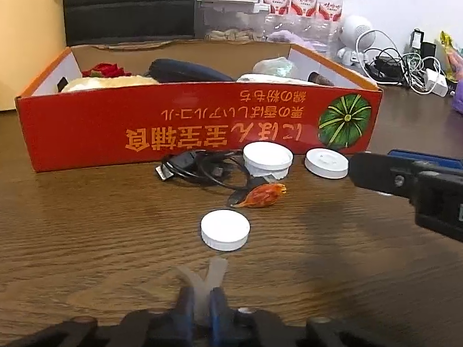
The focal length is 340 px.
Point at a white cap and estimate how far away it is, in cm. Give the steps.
Position in the image: (226, 228)
Opposite edges: (201, 230), (249, 230)
Apparent span = 249 - 201 = 48 px
Physical span ~ 3.0 cm
Depth = focal length * physical span / apparent span = 340 * 3.0 / 48 = 21.2 cm
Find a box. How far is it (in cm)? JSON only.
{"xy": [130, 124], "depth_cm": 25.8}
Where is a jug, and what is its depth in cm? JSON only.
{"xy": [17, 3], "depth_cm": 32.1}
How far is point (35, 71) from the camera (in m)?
0.385
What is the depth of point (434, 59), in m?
0.631
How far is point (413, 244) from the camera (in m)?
0.213
